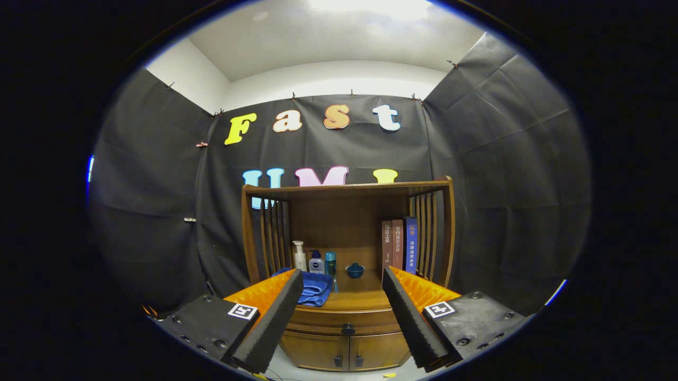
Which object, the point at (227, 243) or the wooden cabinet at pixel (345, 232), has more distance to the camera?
point at (227, 243)
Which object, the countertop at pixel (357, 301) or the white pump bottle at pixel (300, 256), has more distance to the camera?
white pump bottle
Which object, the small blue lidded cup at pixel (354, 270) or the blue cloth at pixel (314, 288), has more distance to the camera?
small blue lidded cup
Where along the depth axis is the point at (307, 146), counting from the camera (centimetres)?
118.4
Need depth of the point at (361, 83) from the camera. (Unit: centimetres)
139.5
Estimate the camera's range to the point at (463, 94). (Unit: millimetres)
750
